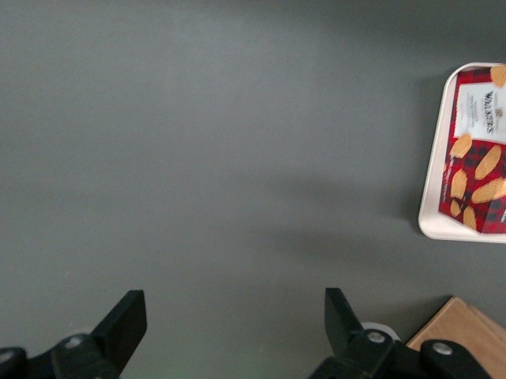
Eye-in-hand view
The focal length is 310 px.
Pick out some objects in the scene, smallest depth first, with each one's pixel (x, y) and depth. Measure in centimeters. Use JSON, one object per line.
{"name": "red cookie box", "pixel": [489, 216], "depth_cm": 39.8}
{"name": "white tray", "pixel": [434, 224], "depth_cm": 50.5}
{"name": "brown wooden block", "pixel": [458, 321], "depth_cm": 51.2}

